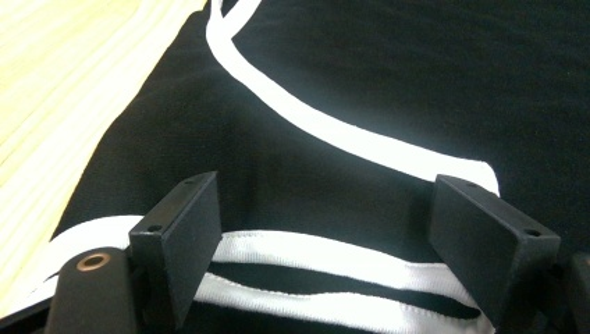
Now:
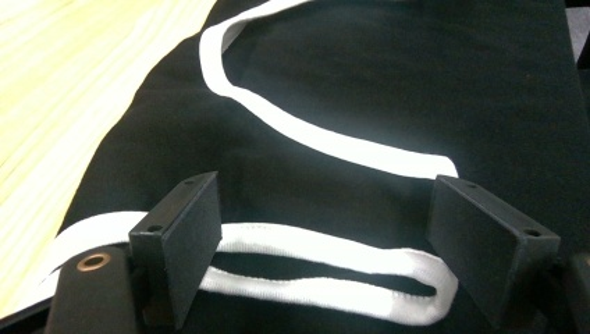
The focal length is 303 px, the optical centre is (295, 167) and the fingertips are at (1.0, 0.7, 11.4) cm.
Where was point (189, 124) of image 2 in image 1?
[199, 117]
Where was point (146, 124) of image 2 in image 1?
[153, 116]
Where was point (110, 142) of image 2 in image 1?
[114, 135]
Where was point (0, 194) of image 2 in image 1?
out of view
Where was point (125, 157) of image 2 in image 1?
[130, 153]
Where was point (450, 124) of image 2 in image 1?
[485, 125]
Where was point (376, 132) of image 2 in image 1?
[404, 131]
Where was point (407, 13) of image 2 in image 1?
[433, 1]
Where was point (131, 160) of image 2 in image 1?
[136, 156]
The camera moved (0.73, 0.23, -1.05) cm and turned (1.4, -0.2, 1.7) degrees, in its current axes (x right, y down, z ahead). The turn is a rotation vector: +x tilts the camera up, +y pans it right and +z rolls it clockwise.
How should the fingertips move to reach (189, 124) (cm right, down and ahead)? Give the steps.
Match in image 1: (199, 117)
Lens distortion: small
Corrected for the turn = (199, 117) rotated by (-1.4, 0.2, -1.7) degrees = (199, 127)
Shift in x = 199 - 189 = 10 px
Pixels from centre = 199 - 295 = -96 px
Depth = (focal length * move right - pixels from centre * move ahead) / shift = (303 * 0.73 - (-96) * (-1.05)) / 10 = (221.19 - 100.8) / 10 = 120.39 / 10 = 12.0 cm
Right of the camera = (x - centre x) * depth / focal length = (189 - 295) * 12.0 / 303 = -4.2 cm
Down from the camera = (y - centre y) * depth / focal length = (124 - 167) * 12.0 / 303 = -1.7 cm
From the fingertips = (right, down, depth) - fingertips = (-4.2, -1.7, 12.0) - (1.0, 0.7, 11.4) = (-5.2, -2.4, 0.6) cm
Would the fingertips close on that exact spot? no
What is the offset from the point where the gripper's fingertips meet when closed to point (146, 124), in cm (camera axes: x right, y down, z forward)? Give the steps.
Match in image 1: (153, 116)
Lens distortion: small
Corrected for the turn = (153, 116) rotated by (-1.4, 0.2, -1.7) degrees = (153, 128)
Shift in x = 153 - 146 = 7 px, too small to triangulate
Depth: about 11.5 cm
Right of the camera = (x - centre x) * depth / focal length = (146 - 295) * 11.5 / 303 = -5.7 cm
Down from the camera = (y - centre y) * depth / focal length = (124 - 167) * 11.5 / 303 = -1.6 cm
From the fingertips = (right, down, depth) - fingertips = (-5.7, -1.6, 11.5) - (1.0, 0.7, 11.4) = (-6.7, -2.3, 0.1) cm
Would the fingertips close on that exact spot? no
